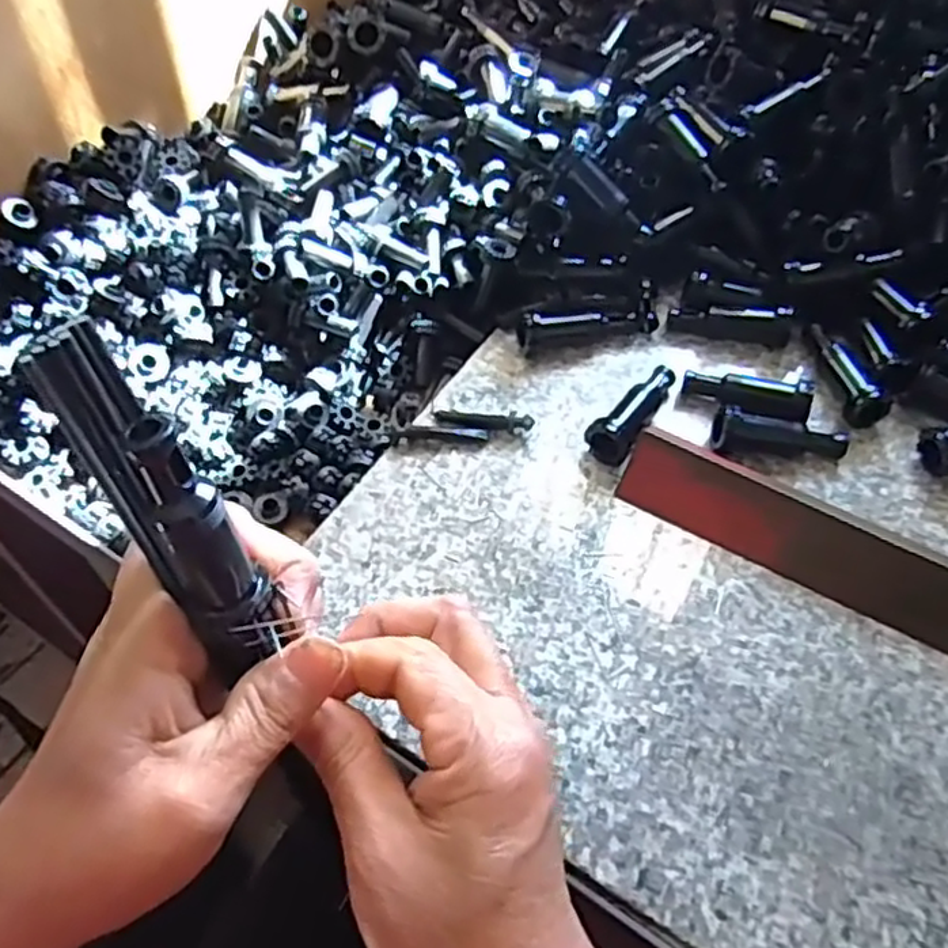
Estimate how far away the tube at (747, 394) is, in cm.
43.9
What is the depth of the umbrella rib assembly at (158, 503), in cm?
21.6
